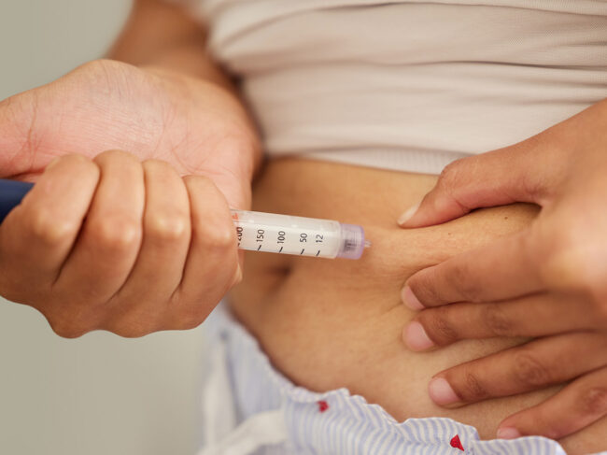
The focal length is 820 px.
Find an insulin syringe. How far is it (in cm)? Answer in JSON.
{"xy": [298, 235], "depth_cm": 27.9}
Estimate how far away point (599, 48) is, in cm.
26.5
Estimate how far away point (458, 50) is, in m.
0.28
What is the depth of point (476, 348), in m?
0.26
